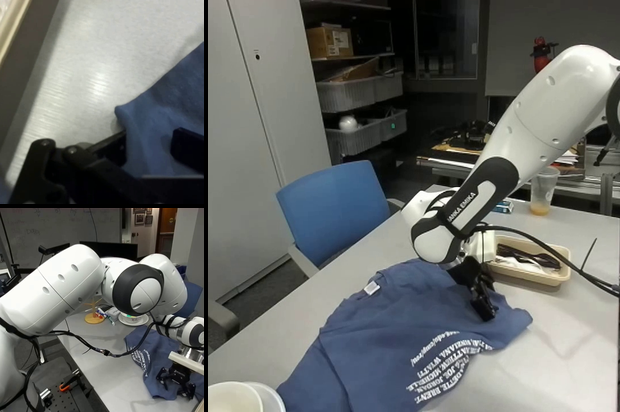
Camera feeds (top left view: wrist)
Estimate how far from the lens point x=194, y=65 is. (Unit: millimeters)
roughly 156 mm
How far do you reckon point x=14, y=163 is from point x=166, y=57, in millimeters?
roughly 147 mm
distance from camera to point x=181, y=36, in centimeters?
roughly 19.1 cm
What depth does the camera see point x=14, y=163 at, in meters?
roughly 0.145 m
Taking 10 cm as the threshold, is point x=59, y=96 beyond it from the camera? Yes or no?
yes
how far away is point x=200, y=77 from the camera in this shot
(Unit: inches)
roughly 6.0 in
